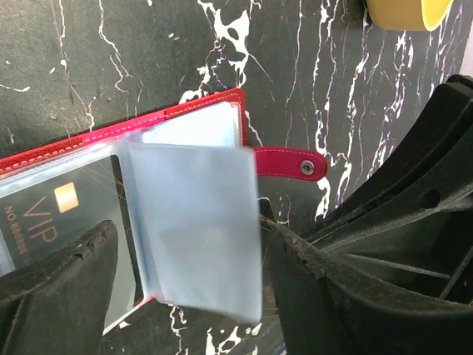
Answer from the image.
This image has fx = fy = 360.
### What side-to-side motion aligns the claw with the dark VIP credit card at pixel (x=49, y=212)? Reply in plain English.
Centering the tool tip on the dark VIP credit card at pixel (x=49, y=212) calls for a sideways translation of 2.2 inches left.

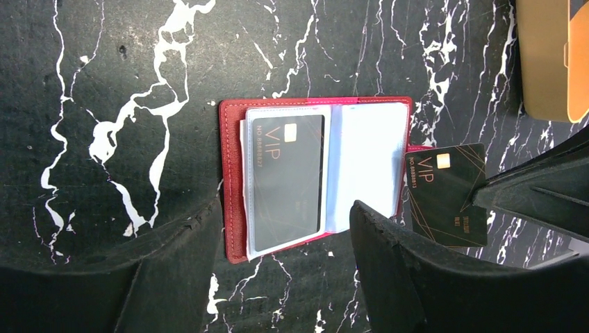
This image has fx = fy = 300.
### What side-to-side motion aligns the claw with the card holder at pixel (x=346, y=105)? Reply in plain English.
Centering the tool tip on the card holder at pixel (x=346, y=105) calls for a sideways translation of 1.6 inches right.

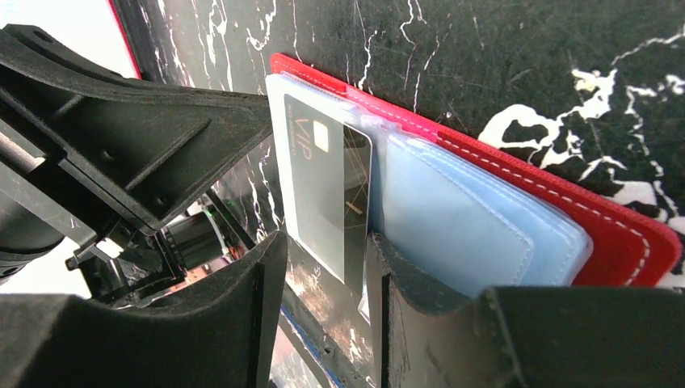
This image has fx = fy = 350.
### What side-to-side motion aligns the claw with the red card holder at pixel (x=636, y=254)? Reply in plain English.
Centering the tool tip on the red card holder at pixel (x=636, y=254) calls for a sideways translation of 2.7 inches right.

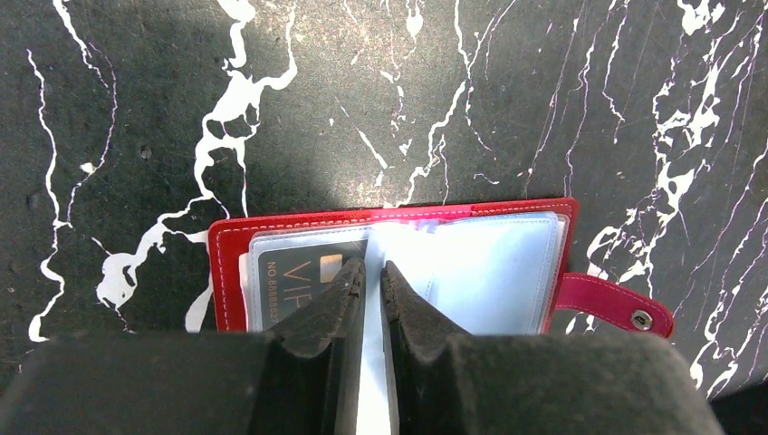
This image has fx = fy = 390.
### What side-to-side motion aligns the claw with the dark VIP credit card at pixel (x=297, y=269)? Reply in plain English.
Centering the tool tip on the dark VIP credit card at pixel (x=297, y=269) calls for a sideways translation of 1.1 inches left.

